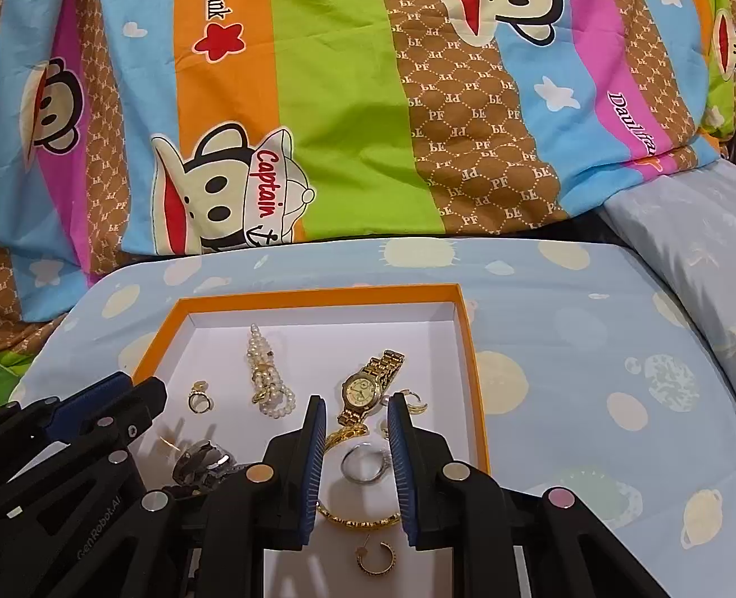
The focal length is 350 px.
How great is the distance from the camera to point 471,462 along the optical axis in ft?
0.502

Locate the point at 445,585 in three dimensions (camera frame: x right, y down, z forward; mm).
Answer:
(35, 123, 110)

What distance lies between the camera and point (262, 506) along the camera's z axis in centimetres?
6.7

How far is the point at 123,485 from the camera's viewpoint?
0.066 m

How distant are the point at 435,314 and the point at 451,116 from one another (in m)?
0.255

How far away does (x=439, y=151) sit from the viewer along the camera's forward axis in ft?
1.199

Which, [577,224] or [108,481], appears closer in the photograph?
[108,481]

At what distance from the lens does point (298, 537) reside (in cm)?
6.2

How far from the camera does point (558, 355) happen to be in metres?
0.199

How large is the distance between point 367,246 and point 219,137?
9.34 inches

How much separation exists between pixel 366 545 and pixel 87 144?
2.125ft

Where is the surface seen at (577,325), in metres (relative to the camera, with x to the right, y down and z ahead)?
(0.149, 0.017, 0.216)

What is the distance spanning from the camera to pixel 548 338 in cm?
21.2

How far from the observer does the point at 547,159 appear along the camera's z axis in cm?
32.0

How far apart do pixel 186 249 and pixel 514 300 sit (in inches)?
14.63

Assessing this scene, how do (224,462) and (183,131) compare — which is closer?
(224,462)

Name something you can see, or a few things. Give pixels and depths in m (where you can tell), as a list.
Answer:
- gold watch (369,387): 0.187 m
- blurred silver ring (367,463)
- gold bangle (355,519)

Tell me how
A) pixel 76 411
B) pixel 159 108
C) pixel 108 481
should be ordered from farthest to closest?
1. pixel 159 108
2. pixel 76 411
3. pixel 108 481
